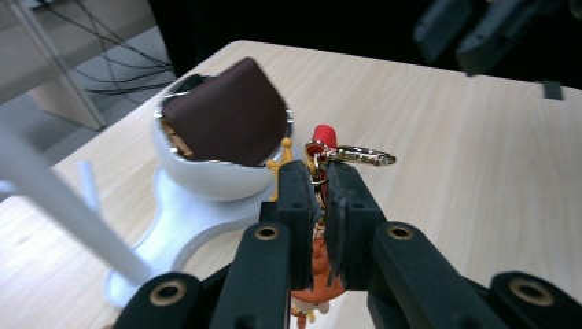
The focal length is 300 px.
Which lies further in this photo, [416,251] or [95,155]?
[95,155]

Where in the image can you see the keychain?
[323, 154]

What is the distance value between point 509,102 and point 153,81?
6.212 feet

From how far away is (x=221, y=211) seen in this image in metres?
0.298

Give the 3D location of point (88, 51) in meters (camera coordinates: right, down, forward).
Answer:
(-1.013, -0.568, 1.477)

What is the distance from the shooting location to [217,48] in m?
1.387

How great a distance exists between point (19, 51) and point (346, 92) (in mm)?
1514

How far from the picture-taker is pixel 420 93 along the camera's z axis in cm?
43.6

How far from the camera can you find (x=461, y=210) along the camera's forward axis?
29.0 centimetres

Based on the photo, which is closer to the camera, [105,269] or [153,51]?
[105,269]

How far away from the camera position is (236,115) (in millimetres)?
262

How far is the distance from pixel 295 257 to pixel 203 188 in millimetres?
191

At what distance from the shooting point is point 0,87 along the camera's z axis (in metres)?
1.236

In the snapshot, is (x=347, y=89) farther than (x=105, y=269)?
Yes

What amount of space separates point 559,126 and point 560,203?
0.430 ft

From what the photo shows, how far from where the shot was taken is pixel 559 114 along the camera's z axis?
0.376m

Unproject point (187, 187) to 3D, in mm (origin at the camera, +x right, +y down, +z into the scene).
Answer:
(-92, 20, 264)

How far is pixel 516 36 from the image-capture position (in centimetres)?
15.5
